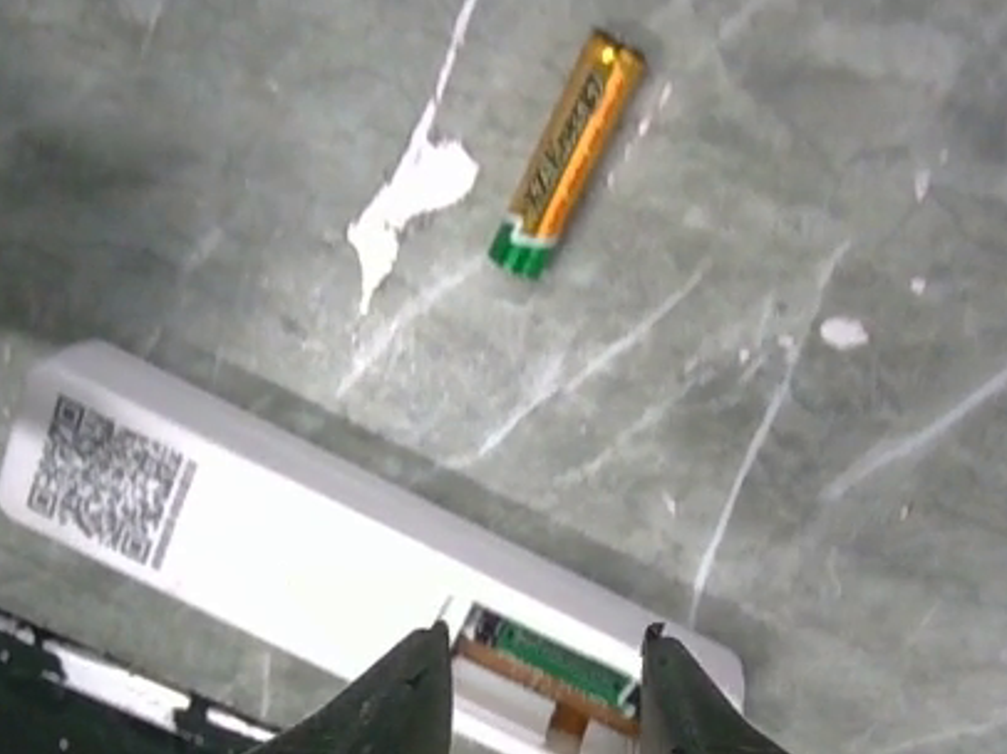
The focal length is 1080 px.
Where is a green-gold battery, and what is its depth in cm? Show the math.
Location: (611, 65)
Endpoints: (508, 272), (622, 43)
Apparent span = √((622 - 508)² + (272 - 43)²) = 256 px
Physical span ≈ 4.2 cm
Depth = focal length · physical span / apparent span = 1080 · 4.2 / 256 = 17.7 cm
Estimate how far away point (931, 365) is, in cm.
19.8
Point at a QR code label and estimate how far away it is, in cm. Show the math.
Location: (112, 474)
Endpoints: (44, 451), (175, 515)
Apparent span = √((175 - 44)² + (515 - 451)²) = 146 px
Physical span ≈ 2.7 cm
Depth = focal length · physical span / apparent span = 1080 · 2.7 / 146 = 20.0 cm
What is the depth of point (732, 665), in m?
0.22
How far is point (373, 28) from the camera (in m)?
0.19
